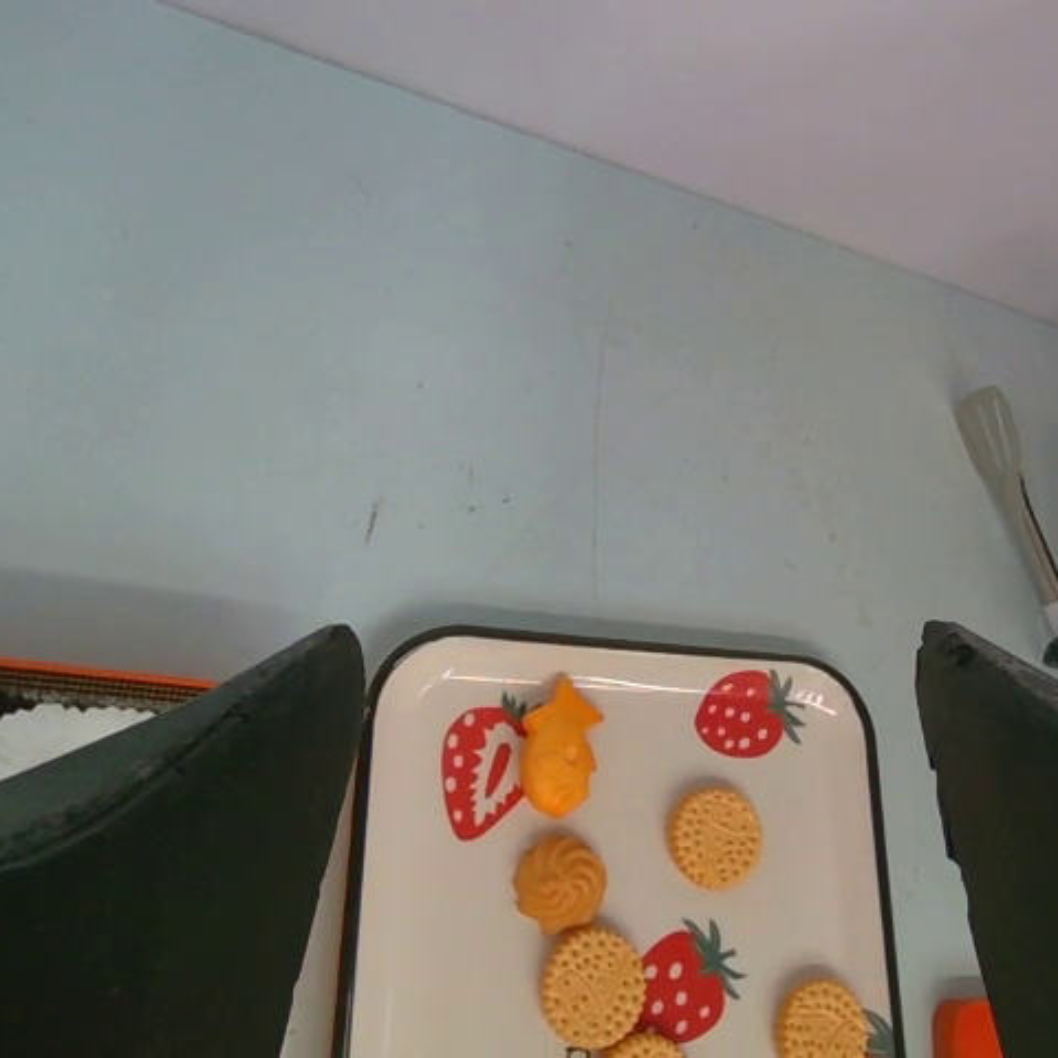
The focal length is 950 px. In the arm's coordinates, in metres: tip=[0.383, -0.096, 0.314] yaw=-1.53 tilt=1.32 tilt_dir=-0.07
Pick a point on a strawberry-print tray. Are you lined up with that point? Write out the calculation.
Strawberry-print tray: at (750, 721)
Where the gripper would land if lowered vertically: (359, 832)
Offset right in the picture ≈ 0.191 m
Offset up in the picture ≈ 0.063 m
Picture right, in the arm's axes = (cos(yaw), sin(yaw)) = (cos(-1.53), sin(-1.53)) = (0.041, -0.999)
Picture up, in the arm's axes = (-sin(yaw), cos(yaw)) = (0.999, 0.041)
Move = offset right × picture right + offset up × picture up = 0.191 × (0.041, -0.999) + 0.063 × (0.999, 0.041) = (0.071, -0.188) m
New position = tip + move = (0.383, -0.096) + (0.071, -0.188) = (0.454, -0.284) m
Length of the move = √(0.071² + (-0.188)²) = 0.201 m
Lined up (within 0.02 m)? 0.201 ≥ 0.02, so no
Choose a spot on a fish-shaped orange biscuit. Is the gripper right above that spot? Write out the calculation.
Fish-shaped orange biscuit: at (556, 761)
Where the gripper would land if lowered vertically: (359, 832)
Offset right in the picture ≈ 0.080 m
Offset up in the picture ≈ 0.033 m
Picture right, in the arm's axes = (cos(yaw), sin(yaw)) = (cos(-1.53), sin(-1.53)) = (0.041, -0.999)
Picture up, in the arm's axes = (-sin(yaw), cos(yaw)) = (0.999, 0.041)
Move = offset right × picture right + offset up × picture up = 0.080 × (0.041, -0.999) + 0.033 × (0.999, 0.041) = (0.036, -0.079) m
New position = tip + move = (0.383, -0.096) + (0.036, -0.079) = (0.419, -0.175) m
Length of the move = √(0.036² + (-0.079)²) = 0.087 m
Lined up (within 0.02 m)? 0.087 ≥ 0.02, so no
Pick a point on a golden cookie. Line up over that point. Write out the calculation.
Golden cookie: at (594, 968)
Where the gripper would land if lowered vertically: (359, 832)
Offset right in the picture ≈ 0.104 m
Offset up in the picture ≈ -0.053 m
Picture right, in the arm's axes = (cos(yaw), sin(yaw)) = (cos(-1.53), sin(-1.53)) = (0.041, -0.999)
Picture up, in the arm's axes = (-sin(yaw), cos(yaw)) = (0.999, 0.041)
Move = offset right × picture right + offset up × picture up = 0.104 × (0.041, -0.999) + (-0.053) × (0.999, 0.041) = (-0.049, -0.106) m
New position = tip + move = (0.383, -0.096) + (-0.049, -0.106) = (0.334, -0.202) m
Length of the move = √((-0.049)² + (-0.106)²) = 0.117 m
Already lined up (within 0.02 m)? 0.117 ≥ 0.02, so no
